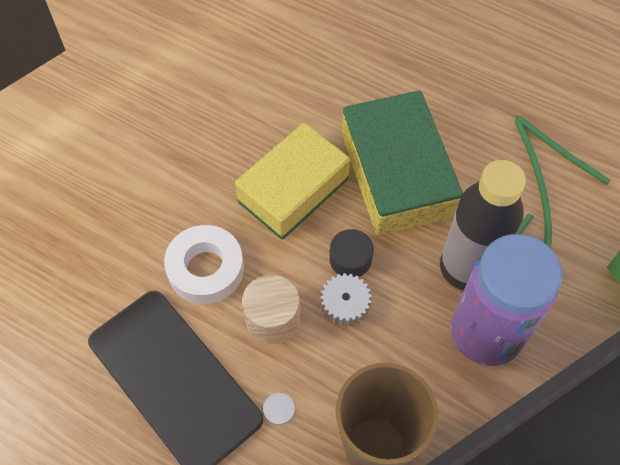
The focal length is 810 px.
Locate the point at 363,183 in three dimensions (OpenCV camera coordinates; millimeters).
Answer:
(46, -42, 700)

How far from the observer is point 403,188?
0.675 metres

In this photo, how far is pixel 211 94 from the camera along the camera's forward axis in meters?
0.770

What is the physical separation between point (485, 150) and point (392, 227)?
125 mm

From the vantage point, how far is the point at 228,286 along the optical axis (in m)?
0.659

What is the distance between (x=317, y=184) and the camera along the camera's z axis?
68.3 cm

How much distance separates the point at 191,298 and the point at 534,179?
321mm

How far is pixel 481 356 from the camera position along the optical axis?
2.053 ft

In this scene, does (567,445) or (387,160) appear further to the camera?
(387,160)

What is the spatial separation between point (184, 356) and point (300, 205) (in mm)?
156

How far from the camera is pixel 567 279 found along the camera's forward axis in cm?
68.1

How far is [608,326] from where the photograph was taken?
66.2cm

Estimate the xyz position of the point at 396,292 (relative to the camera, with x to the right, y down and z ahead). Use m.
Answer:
(0.072, 0.050, 0.675)

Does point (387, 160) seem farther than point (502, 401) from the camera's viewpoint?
Yes

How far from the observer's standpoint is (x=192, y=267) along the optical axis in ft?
2.249

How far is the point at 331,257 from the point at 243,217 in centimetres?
9.2
